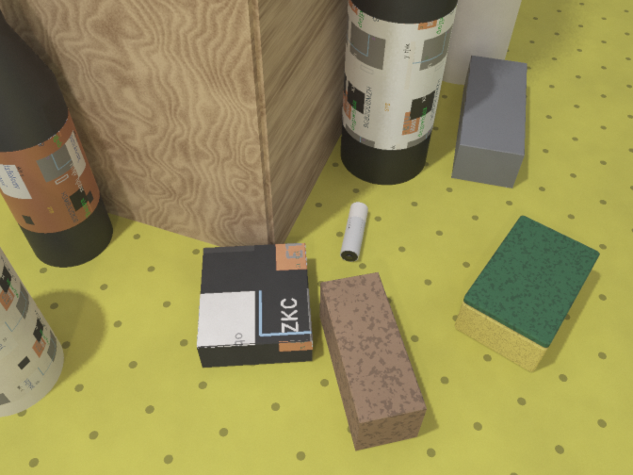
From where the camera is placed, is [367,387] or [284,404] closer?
[367,387]

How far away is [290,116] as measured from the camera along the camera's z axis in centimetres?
40.1

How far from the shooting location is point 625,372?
403 mm

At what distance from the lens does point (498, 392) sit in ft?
1.289

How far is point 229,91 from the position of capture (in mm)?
347

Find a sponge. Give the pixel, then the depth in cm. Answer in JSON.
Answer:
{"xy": [526, 291], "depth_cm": 39.7}

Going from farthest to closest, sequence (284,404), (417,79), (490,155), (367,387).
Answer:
(490,155), (417,79), (284,404), (367,387)

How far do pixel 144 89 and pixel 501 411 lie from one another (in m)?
0.300

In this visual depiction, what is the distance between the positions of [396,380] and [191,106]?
203mm

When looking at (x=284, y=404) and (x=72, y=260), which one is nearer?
(x=284, y=404)

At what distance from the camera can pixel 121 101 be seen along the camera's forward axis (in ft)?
1.267

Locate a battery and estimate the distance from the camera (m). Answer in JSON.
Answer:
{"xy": [354, 232], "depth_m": 0.461}

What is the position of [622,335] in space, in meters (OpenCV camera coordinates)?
(0.214, 0.068, 0.421)

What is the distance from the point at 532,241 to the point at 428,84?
136mm

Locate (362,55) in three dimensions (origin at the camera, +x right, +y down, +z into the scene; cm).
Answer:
(3.2, -12.9, 43.0)

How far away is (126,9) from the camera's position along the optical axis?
0.330m

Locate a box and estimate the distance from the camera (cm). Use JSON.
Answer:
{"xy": [254, 305], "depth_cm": 40.2}

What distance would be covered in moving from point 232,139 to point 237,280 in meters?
0.098

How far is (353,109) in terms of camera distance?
471 mm

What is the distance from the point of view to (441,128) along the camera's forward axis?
56.1cm
